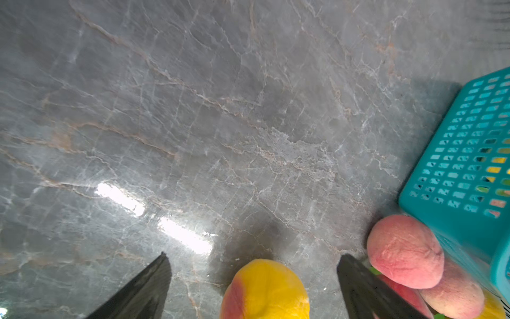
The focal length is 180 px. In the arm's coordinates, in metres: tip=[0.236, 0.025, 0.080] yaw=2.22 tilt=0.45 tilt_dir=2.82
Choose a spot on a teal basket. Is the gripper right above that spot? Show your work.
Teal basket: pixel (455, 193)
Going straight down, the gripper lands at: (223, 202)
Offset right in the picture: about 0.244 m
Offset up in the picture: about -0.006 m (measured parallel to the ground, though from here the point appears above the landing spot)
Picture right, in the arm's axes = (cos(yaw), sin(yaw)) = (cos(2.22), sin(2.22)) = (-0.605, 0.797)
Picture up, in the arm's axes = (-sin(yaw), cos(yaw)) = (-0.797, -0.605)
Move = offset right * picture right + offset up * picture up = 0.244 * (-0.605, 0.797) + (-0.006) * (-0.797, -0.605) = (-0.143, 0.198) m
Goal = tip + move = (0.236, 0.025) + (-0.143, 0.198) = (0.093, 0.223) m
Distance to move = sqrt((-0.143)^2 + 0.198^2) = 0.244 m
Lined up (within 0.02 m)? 0.244 >= 0.02, so no
